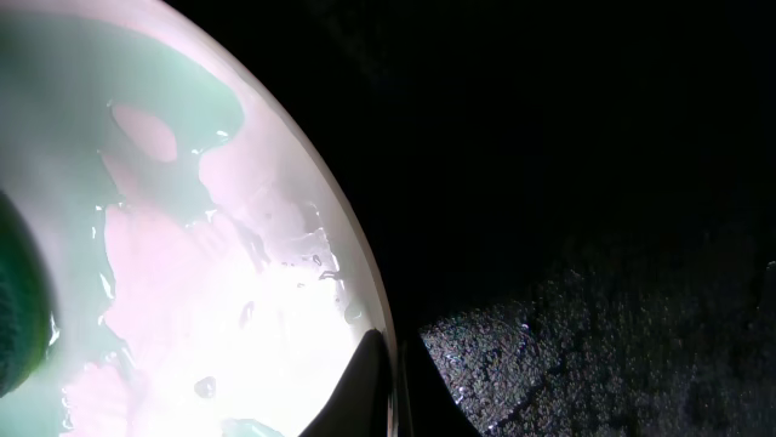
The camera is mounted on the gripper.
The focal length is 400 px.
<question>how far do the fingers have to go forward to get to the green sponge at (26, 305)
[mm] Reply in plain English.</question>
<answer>The along-axis distance from the fingertips to the green sponge at (26, 305) works out to 25 mm.</answer>
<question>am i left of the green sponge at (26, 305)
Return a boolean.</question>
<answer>false</answer>
